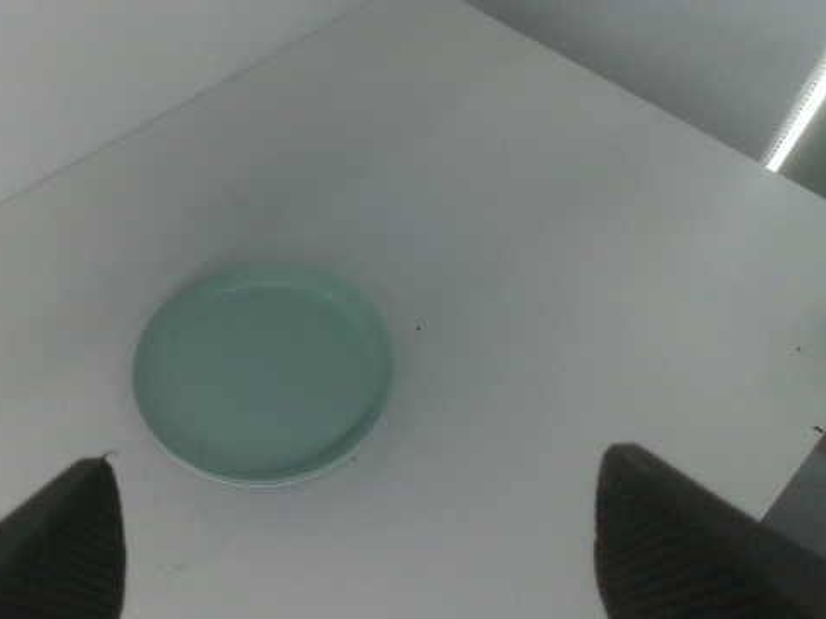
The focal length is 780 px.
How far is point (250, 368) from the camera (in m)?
0.574
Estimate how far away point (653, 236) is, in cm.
65.3
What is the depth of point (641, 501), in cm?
10.1
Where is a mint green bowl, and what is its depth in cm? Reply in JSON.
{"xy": [265, 358], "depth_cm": 57.9}
